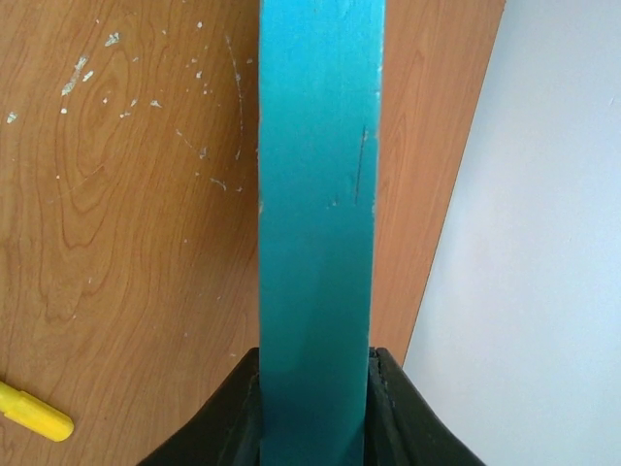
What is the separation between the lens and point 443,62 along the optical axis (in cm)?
58.4

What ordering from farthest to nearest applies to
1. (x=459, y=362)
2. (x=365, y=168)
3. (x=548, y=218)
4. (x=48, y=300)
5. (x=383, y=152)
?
(x=459, y=362) → (x=548, y=218) → (x=383, y=152) → (x=48, y=300) → (x=365, y=168)

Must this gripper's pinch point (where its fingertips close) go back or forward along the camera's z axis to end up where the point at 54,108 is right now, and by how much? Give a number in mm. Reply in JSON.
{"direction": "forward", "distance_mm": 175}

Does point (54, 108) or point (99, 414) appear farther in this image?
point (99, 414)

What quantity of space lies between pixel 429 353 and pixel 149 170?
0.593m

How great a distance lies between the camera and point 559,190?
592 mm

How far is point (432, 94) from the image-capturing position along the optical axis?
581 mm

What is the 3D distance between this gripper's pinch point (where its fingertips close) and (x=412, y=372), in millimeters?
697

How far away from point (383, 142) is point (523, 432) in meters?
0.490

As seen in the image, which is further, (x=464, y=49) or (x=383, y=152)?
(x=464, y=49)

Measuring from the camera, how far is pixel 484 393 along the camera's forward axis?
2.046 ft

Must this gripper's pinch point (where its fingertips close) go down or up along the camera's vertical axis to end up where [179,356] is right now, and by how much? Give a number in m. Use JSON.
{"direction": "down", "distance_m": 0.094}

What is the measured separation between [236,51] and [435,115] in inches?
14.23

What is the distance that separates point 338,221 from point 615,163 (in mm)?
658

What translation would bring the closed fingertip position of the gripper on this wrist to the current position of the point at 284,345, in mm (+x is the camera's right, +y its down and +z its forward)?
(-6, -11, -25)

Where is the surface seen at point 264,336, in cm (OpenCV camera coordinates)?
(-0.8, 1.9, 7.0)

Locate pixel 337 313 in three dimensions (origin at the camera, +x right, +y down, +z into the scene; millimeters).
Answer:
(5, 15, 69)

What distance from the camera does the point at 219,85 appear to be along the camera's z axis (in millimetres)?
350

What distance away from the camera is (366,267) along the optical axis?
0.222ft

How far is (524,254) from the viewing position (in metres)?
0.614

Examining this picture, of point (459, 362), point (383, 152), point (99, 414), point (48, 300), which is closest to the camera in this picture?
point (48, 300)

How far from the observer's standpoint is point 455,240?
702 mm

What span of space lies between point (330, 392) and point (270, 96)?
0.180 ft

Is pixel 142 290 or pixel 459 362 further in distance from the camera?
pixel 459 362

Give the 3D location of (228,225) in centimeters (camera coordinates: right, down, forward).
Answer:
(-8.3, -0.6, 38.8)

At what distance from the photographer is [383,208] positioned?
1.832ft

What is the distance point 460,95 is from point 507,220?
226 mm
